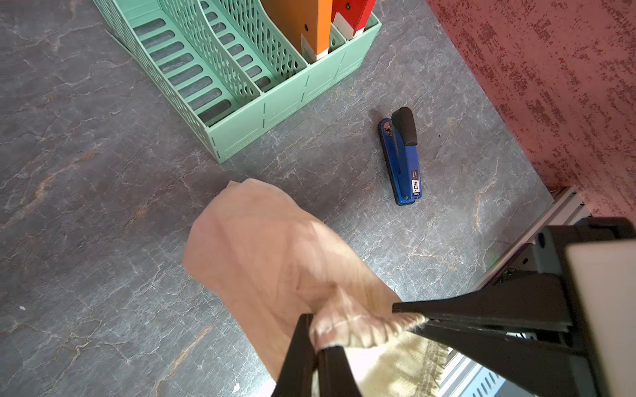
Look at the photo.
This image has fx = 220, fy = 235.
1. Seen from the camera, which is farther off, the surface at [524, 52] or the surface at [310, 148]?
The surface at [524, 52].
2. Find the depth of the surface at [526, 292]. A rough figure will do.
105 mm.
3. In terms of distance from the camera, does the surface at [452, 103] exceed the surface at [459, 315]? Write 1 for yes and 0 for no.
1
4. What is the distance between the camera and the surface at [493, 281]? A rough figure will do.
404 mm.
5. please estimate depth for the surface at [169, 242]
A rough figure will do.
297 mm.
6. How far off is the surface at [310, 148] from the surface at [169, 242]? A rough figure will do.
245 mm.
